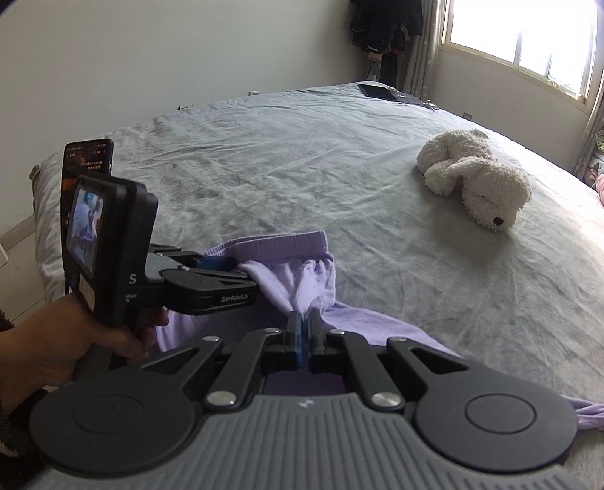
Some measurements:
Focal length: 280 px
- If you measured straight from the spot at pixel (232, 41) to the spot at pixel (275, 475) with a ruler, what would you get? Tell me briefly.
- Estimated: 183.4 cm.
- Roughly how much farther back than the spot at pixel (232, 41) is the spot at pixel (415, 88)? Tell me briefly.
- About 74.6 cm further away.
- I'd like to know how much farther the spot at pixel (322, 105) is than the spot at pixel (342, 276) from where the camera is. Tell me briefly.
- Close to 62.9 cm.
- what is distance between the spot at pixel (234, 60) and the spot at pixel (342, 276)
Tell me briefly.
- Roughly 165.4 cm in a straight line.
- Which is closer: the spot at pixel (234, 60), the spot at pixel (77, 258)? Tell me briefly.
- The spot at pixel (77, 258), by the look of it.
